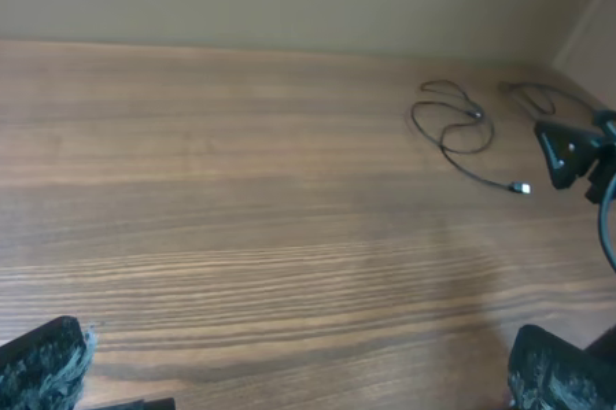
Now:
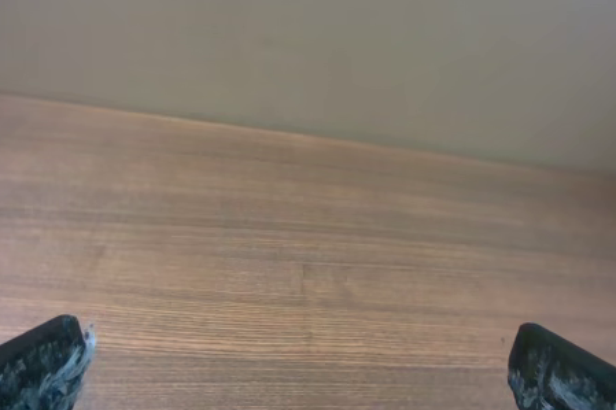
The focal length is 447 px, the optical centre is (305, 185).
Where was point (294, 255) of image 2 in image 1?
[179, 129]
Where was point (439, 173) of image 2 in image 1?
[288, 67]
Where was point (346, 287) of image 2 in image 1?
[211, 144]
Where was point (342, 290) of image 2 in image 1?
[209, 145]
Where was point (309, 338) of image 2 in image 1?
[188, 170]
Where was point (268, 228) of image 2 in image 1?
[162, 115]
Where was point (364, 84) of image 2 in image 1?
[227, 4]
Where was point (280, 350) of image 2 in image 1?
[172, 177]
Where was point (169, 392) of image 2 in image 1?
[114, 198]
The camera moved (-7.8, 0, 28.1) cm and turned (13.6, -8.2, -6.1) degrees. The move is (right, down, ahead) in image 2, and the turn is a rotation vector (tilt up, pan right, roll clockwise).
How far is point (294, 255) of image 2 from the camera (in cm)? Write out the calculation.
In image 1: (179, 129)
Lens distortion: small
With the camera's turn undone = (179, 129) rotated by (-13.6, 8.2, 6.1) degrees = (247, 226)
Parallax in x = 247 − 294 = -47 px
Pixels from centre = 247 − 305 = -58 px
Depth = (focal length × move right − pixels from centre × move ahead) / parallax = (447 × (-7.8) − (-58) × 28.1) / (-47) = (-3486.6 − (-1629.8)) / (-47) = -1856.8 / (-47) = 39.5 cm
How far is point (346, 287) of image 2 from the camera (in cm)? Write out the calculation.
In image 1: (211, 144)
Lens distortion: small
With the camera's turn undone = (211, 144) rotated by (-13.6, 8.2, 6.1) degrees = (275, 244)
Parallax in x = 275 − 346 = -71 px
Pixels from centre = 275 − 305 = -30 px
Depth = (focal length × move right − pixels from centre × move ahead) / parallax = (447 × (-7.8) − (-30) × 28.1) / (-71) = (-3486.6 − (-843)) / (-71) = -2643.6 / (-71) = 37.2 cm
